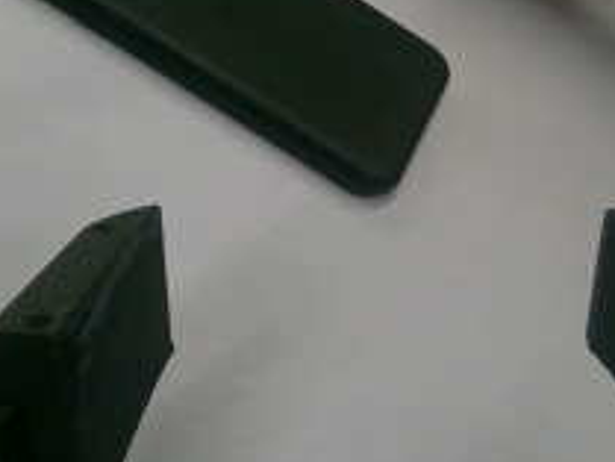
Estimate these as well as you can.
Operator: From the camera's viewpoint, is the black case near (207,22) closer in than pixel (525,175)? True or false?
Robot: True.
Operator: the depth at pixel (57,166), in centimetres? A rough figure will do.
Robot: 16 centimetres.
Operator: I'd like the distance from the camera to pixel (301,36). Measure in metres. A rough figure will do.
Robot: 0.21 metres.
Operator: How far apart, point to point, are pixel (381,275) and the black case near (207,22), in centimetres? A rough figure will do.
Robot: 9 centimetres.
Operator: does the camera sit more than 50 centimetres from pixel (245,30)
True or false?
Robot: False.
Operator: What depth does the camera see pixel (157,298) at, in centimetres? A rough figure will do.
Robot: 9 centimetres.
